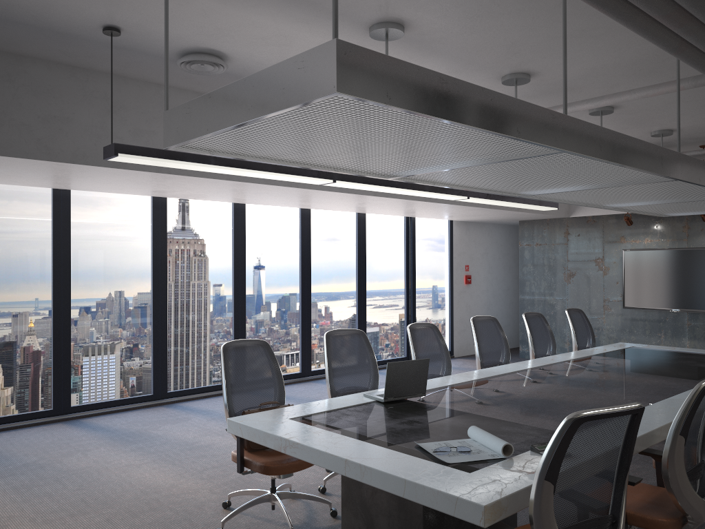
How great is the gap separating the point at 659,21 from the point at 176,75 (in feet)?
12.7

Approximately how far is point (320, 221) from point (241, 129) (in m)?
6.53

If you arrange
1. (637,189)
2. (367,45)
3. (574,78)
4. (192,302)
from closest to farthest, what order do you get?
(367,45) → (637,189) → (574,78) → (192,302)

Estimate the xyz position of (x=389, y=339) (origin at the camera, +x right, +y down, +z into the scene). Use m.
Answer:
(0.62, 1.27, 10.34)

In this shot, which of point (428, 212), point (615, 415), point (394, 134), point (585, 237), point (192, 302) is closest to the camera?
point (615, 415)

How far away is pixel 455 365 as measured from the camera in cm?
1046

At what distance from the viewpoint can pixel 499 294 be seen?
487 inches

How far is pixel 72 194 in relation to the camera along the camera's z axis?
6.90m

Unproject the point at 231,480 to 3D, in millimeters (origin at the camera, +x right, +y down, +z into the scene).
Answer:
(-954, 1705, 4822)

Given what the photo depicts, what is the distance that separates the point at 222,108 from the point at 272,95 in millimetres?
386

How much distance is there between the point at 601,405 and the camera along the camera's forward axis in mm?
4086

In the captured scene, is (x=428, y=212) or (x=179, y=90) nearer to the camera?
(x=179, y=90)

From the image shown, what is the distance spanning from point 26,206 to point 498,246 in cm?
870

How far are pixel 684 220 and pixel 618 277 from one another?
1.34 m

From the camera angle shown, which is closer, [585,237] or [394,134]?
[394,134]

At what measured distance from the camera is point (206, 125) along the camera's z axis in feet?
9.34

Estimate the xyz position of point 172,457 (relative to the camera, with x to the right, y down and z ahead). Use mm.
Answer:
(-1596, 1711, 5411)

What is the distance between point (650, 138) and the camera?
7.95 meters

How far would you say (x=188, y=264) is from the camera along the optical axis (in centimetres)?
786

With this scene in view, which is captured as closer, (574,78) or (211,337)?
(574,78)

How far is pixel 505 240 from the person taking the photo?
12546mm

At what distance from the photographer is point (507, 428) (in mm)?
3501

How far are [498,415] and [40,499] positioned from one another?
10.9ft
